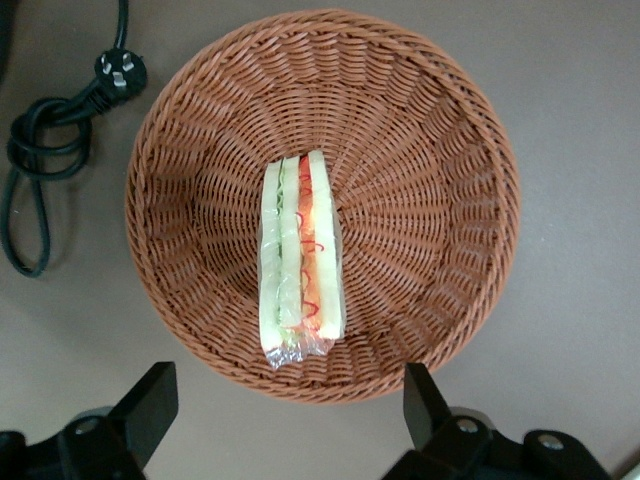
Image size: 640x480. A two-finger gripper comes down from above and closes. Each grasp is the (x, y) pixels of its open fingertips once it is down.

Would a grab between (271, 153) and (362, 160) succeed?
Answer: No

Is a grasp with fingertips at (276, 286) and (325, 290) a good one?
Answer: No

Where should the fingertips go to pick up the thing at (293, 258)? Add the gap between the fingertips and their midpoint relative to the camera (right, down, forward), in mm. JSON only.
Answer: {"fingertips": [[236, 299], [366, 270]], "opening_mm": 87, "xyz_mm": [-15, 26, 250]}

